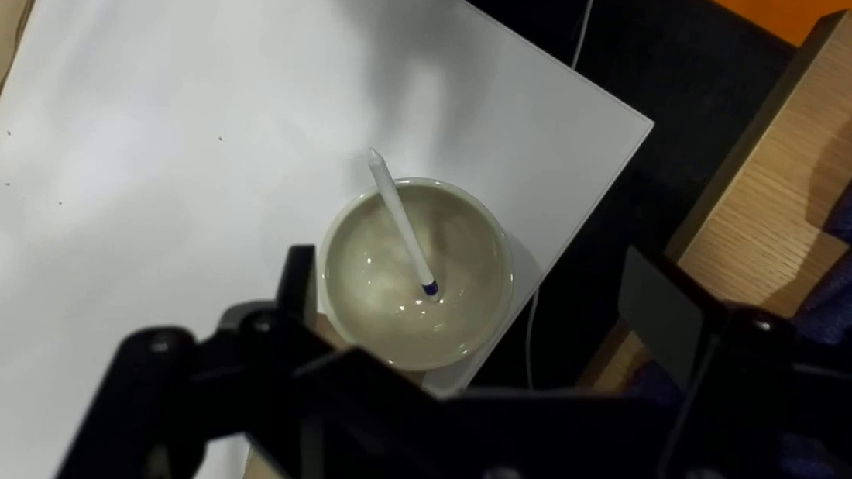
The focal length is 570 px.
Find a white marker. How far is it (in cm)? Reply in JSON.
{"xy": [403, 223], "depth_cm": 40.2}
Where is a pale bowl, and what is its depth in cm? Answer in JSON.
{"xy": [357, 292], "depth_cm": 42.8}
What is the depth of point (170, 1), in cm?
43.6
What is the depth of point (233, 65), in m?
0.438
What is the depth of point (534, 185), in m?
0.430
